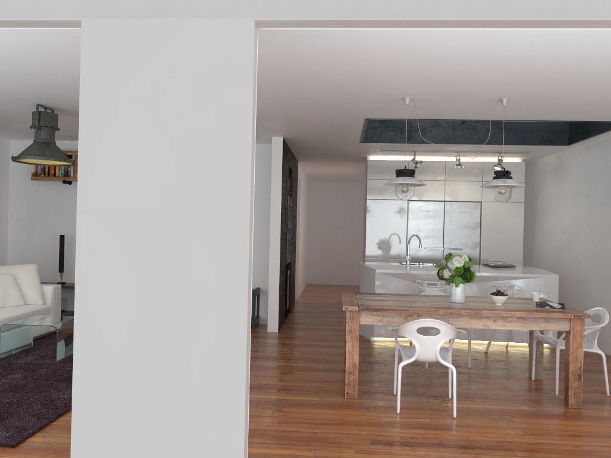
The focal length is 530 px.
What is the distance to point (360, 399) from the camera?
4168 mm

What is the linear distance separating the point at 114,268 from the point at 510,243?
6973mm

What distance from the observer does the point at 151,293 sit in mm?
2373

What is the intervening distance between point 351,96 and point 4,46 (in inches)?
104

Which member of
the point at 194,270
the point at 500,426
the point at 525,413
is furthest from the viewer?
the point at 525,413

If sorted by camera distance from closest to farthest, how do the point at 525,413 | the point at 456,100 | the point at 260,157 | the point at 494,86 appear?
the point at 525,413 < the point at 494,86 < the point at 456,100 < the point at 260,157

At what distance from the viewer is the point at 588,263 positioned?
256 inches

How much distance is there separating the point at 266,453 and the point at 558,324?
8.14 ft

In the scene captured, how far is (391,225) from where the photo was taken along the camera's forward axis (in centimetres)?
821

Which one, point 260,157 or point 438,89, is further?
point 260,157

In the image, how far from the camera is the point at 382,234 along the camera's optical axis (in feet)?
27.0

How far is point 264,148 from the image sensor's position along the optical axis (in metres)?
7.36

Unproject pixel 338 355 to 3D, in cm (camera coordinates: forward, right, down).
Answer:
(564, 35, 135)

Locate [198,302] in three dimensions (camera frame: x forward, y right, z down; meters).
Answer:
(2.36, -0.48, 0.33)

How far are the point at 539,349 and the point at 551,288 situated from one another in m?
1.55

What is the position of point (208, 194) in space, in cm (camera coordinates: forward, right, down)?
(236, -43, -16)

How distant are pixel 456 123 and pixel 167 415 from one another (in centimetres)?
571

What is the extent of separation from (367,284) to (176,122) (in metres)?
4.57

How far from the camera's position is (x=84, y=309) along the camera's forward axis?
2.39 metres

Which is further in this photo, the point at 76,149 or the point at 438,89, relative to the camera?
the point at 76,149

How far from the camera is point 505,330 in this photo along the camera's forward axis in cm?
626

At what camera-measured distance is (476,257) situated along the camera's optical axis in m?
8.14

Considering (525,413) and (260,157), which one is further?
(260,157)
